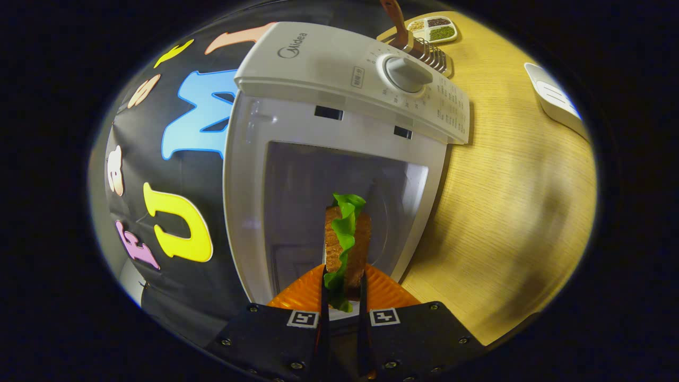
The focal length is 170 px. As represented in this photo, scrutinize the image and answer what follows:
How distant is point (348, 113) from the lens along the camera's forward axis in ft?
0.399

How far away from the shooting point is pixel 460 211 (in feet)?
0.599

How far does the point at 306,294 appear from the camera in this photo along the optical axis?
0.085m

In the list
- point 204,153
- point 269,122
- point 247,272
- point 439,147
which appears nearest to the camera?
point 269,122

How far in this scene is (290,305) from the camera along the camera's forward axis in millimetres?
73

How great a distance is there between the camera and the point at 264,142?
0.106 meters

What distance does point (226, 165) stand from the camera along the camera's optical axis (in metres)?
0.098

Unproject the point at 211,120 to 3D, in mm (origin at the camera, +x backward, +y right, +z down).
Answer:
(-342, -380, -247)

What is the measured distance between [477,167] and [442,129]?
8.6cm

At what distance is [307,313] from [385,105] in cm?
15.4

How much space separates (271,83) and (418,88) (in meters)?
0.111

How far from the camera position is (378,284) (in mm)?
97

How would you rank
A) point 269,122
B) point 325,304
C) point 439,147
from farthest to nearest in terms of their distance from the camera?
point 439,147 > point 269,122 > point 325,304

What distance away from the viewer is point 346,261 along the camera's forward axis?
0.362 feet

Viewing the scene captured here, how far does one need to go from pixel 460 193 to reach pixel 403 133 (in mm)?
122

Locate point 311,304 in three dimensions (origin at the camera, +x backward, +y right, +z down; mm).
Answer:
(-75, -16, 70)

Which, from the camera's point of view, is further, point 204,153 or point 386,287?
point 204,153

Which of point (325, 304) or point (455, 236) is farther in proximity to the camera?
point (455, 236)

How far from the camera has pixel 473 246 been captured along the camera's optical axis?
15.5 cm

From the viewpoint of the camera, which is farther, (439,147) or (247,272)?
(439,147)

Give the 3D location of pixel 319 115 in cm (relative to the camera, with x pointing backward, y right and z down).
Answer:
(-11.5, -1.6, -6.8)

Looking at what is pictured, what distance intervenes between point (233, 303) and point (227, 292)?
68 mm

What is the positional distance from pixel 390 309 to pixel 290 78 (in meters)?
0.154
